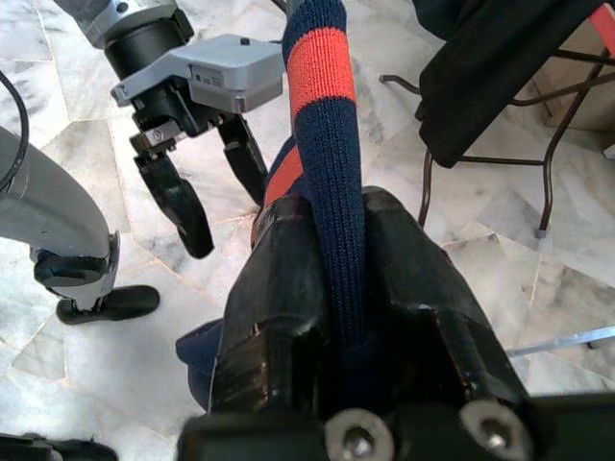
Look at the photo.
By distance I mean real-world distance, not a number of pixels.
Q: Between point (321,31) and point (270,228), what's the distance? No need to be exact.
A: roughly 4 cm
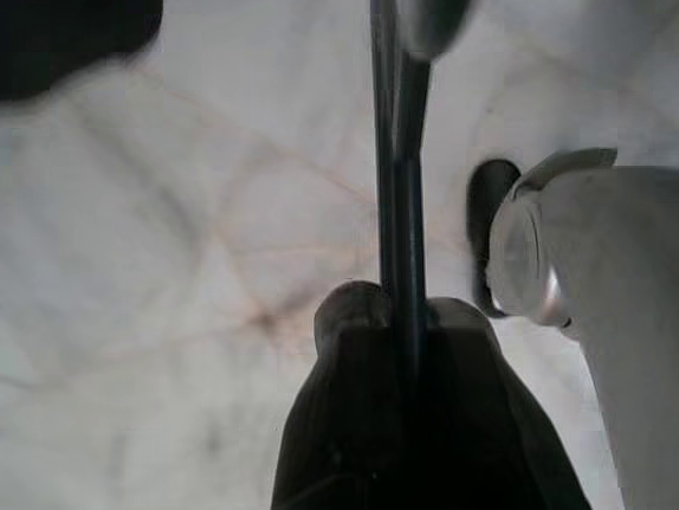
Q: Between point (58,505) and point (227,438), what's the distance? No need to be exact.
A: roughly 42 cm
